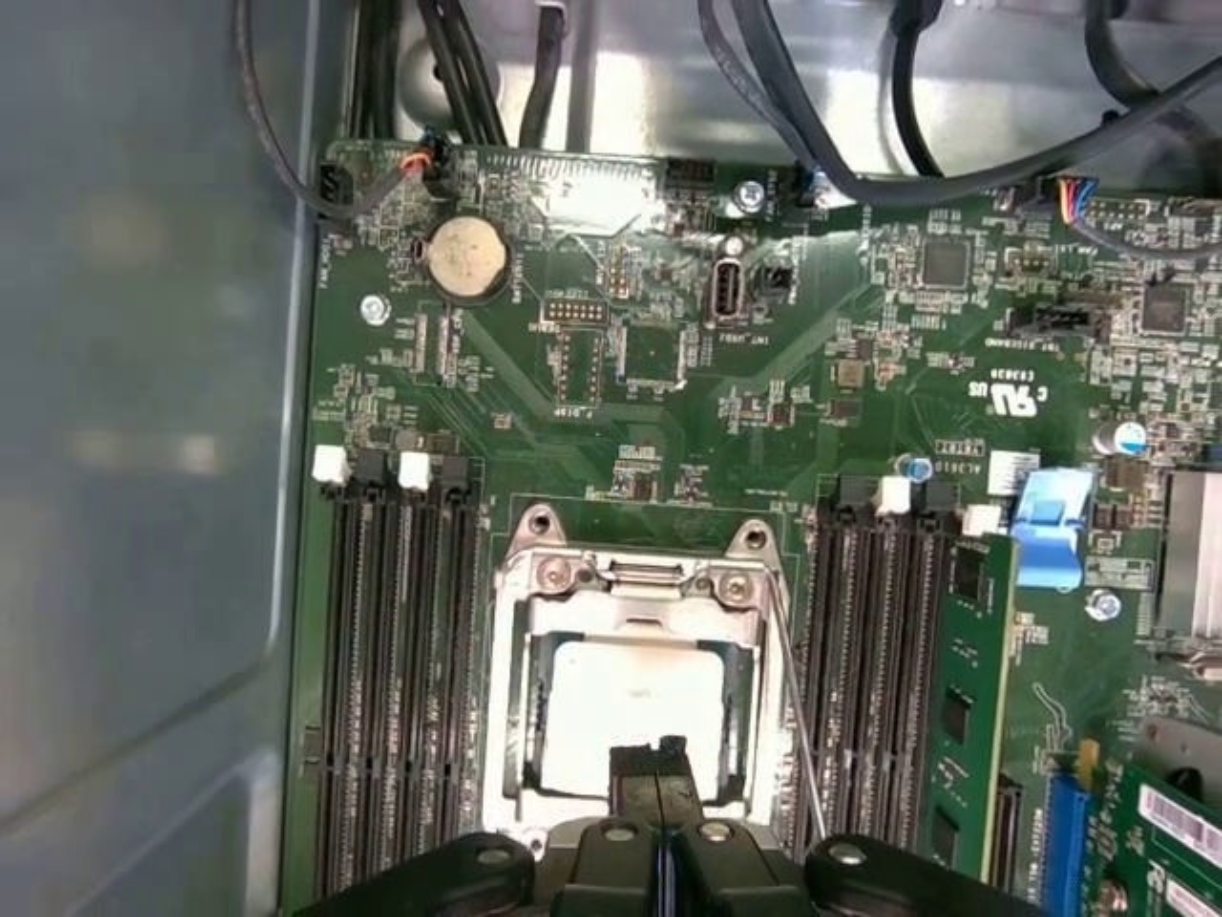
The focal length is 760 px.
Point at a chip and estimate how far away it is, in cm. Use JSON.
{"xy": [944, 268], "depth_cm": 19.4}
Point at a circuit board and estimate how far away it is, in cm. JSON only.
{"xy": [694, 358], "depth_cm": 19.6}
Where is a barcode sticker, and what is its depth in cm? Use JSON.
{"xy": [1180, 830], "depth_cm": 15.8}
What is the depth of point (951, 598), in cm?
18.8
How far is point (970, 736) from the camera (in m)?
0.174
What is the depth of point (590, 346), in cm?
19.6
